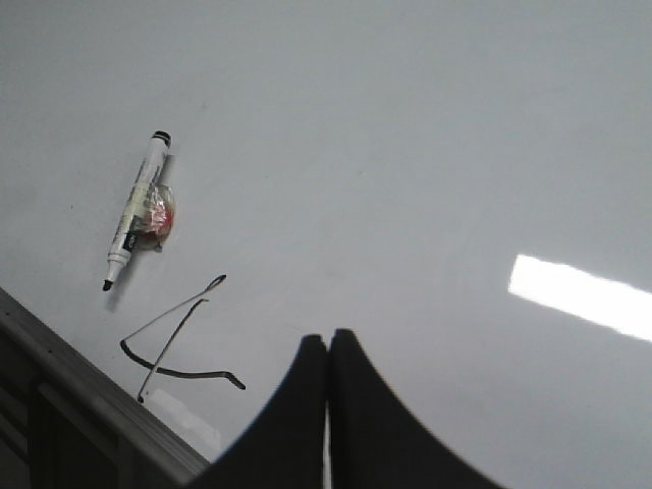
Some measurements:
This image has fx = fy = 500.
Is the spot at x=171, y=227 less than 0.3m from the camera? no
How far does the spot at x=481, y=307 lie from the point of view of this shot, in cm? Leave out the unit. 28.2
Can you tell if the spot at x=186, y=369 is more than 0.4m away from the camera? no
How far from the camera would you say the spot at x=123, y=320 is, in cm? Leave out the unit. 35.3
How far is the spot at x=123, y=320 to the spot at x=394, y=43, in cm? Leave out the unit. 29.6
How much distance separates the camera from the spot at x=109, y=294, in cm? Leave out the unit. 36.9
